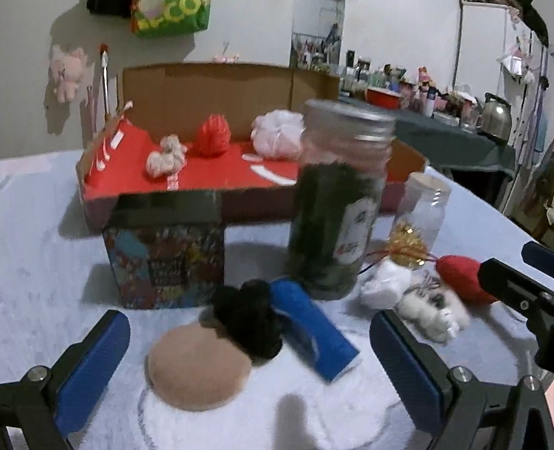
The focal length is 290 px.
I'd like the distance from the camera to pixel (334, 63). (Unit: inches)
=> 55.1 inches.
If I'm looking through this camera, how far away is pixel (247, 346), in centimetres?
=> 14.5 centimetres.
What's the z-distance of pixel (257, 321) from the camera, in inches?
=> 5.6 inches.
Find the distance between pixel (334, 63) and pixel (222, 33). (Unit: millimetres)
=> 622 millimetres.
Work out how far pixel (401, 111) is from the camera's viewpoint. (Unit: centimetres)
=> 120.2 centimetres.
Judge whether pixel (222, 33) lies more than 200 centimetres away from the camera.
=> No.
